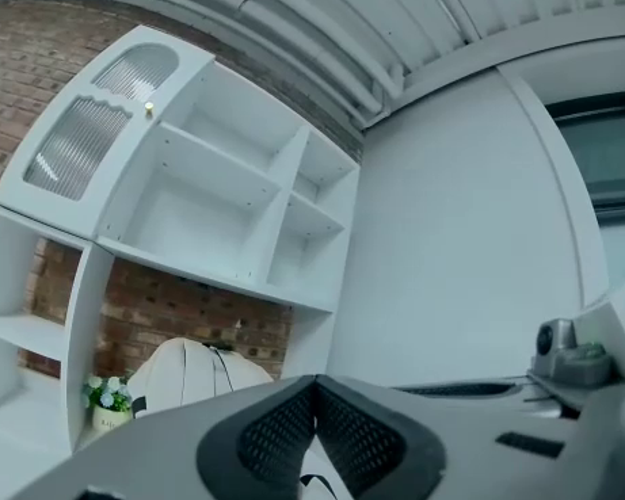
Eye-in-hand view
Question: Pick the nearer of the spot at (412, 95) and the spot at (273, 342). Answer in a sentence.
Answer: The nearer one is the spot at (273, 342).

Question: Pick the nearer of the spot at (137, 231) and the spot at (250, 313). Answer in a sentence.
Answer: The nearer one is the spot at (137, 231).

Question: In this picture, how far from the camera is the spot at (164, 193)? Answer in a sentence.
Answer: It's roughly 61 cm from the lens.

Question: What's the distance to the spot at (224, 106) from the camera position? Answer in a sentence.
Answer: The depth is 69 cm.

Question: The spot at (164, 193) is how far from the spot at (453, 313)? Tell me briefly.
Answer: Looks like 109 cm.

